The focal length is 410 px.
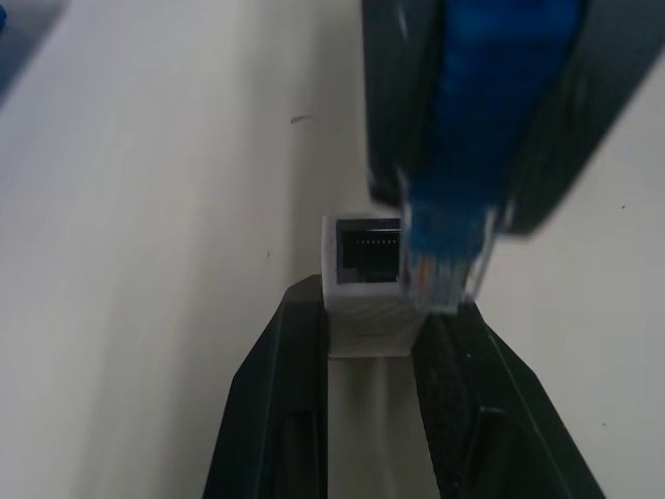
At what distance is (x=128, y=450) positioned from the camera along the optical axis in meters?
0.094

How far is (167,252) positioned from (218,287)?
1.9 centimetres

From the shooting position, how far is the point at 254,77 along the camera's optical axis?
0.461ft

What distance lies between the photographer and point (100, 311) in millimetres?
108

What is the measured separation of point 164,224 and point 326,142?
55mm

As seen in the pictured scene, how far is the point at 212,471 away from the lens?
0.054m

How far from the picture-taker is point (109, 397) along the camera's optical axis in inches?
3.91

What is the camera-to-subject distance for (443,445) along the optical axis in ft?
0.226

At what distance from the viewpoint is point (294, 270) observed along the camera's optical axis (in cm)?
11.1

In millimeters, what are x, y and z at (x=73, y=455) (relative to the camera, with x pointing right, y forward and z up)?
(-61, 94, -48)

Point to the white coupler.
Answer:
(363,271)

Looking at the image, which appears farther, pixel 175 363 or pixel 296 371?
pixel 175 363

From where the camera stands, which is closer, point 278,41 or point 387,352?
point 387,352

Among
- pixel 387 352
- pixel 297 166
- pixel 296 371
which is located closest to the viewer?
pixel 296 371

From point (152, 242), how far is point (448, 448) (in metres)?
0.093

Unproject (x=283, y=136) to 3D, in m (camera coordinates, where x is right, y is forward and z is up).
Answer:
(-0.016, 0.130, 0.036)

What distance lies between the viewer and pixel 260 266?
112mm

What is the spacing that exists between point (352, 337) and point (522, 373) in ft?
0.108
